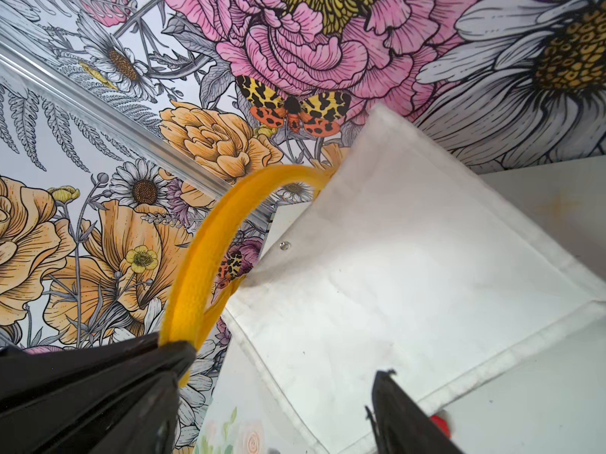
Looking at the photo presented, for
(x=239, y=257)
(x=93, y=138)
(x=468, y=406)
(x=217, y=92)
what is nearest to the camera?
(x=468, y=406)

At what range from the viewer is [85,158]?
0.477 m

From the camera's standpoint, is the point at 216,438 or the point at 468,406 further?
the point at 216,438

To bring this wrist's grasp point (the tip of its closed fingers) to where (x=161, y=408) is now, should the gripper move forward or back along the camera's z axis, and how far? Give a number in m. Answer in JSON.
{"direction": "back", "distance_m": 0.020}

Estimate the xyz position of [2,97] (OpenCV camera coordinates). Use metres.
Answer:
(-0.534, -0.216, 0.400)

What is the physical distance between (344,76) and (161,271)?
0.538 metres

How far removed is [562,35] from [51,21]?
0.584m

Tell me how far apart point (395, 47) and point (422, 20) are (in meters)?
0.028

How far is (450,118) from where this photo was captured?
12.43 inches

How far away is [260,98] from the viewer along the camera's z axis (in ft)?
1.192

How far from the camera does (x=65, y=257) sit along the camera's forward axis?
0.447 meters

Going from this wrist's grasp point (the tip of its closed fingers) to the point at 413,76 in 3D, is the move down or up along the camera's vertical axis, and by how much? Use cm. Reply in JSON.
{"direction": "up", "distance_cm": 19.7}

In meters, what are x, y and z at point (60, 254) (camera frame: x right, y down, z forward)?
(-0.473, 0.049, 0.441)

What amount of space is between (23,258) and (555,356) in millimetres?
757

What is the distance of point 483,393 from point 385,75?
32.2cm

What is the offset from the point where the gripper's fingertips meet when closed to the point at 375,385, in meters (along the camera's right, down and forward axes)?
(0.036, -0.001, 0.000)

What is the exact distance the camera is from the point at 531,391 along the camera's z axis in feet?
0.848

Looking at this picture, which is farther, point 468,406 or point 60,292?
point 60,292

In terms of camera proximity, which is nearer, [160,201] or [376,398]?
[376,398]

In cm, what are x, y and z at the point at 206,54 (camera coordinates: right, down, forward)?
(-12.5, -20.4, 32.0)

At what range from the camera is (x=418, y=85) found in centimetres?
28.9

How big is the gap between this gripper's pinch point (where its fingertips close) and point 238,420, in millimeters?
500

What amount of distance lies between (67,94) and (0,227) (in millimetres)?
256

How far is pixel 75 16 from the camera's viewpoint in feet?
1.044

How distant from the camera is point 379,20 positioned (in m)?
0.242

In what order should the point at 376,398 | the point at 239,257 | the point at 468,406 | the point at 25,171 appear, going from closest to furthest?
the point at 376,398 → the point at 468,406 → the point at 25,171 → the point at 239,257

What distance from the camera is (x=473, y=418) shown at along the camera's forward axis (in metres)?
0.273
